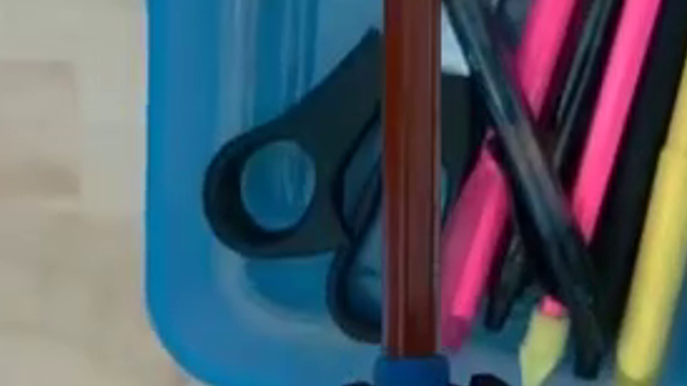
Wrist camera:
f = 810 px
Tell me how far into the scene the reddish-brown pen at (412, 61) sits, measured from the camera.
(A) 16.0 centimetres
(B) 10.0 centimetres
B
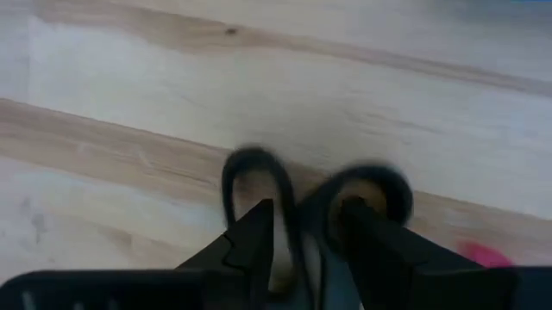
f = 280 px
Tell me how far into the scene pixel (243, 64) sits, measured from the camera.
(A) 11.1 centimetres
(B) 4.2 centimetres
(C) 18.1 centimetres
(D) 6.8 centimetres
A
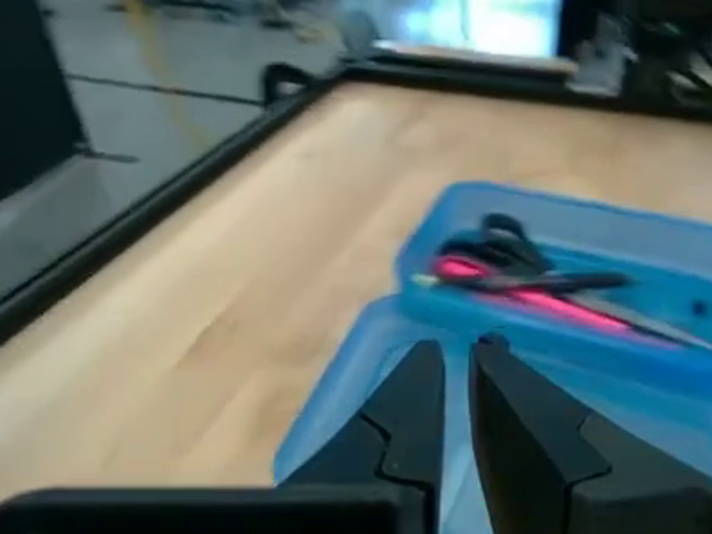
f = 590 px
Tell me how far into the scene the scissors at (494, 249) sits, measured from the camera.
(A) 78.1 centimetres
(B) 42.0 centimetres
B
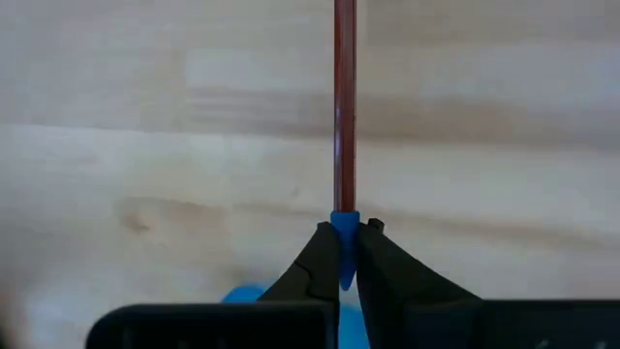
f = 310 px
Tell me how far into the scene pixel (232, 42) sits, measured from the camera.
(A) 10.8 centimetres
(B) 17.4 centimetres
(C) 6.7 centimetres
B
